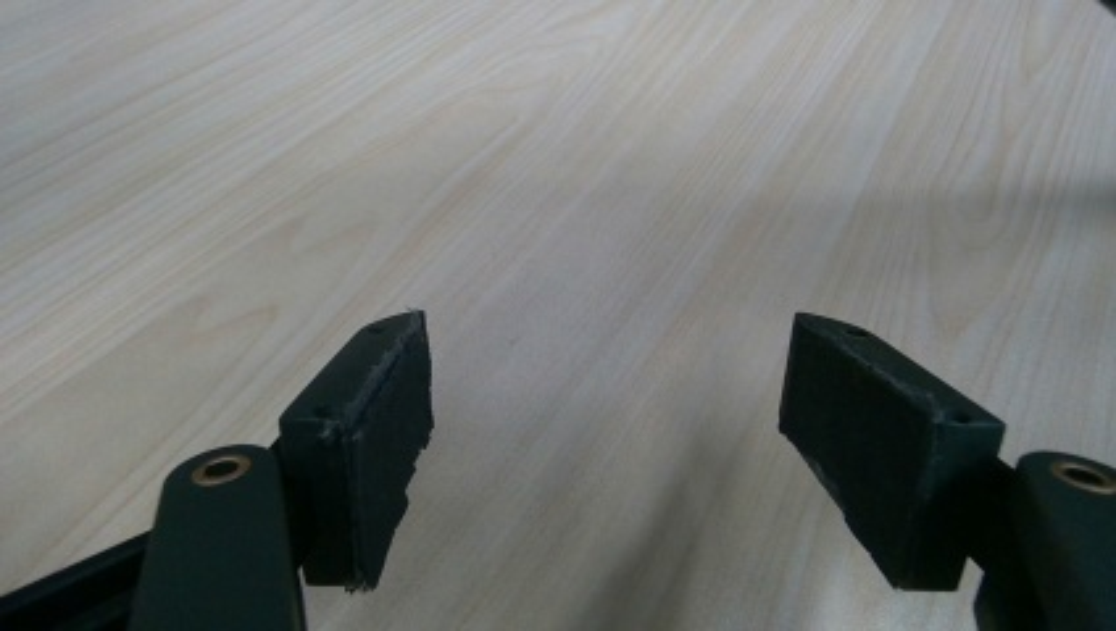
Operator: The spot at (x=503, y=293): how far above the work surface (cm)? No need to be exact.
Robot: 0 cm
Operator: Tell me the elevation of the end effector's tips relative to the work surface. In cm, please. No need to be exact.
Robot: 4 cm
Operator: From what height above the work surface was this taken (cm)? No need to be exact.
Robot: 14 cm
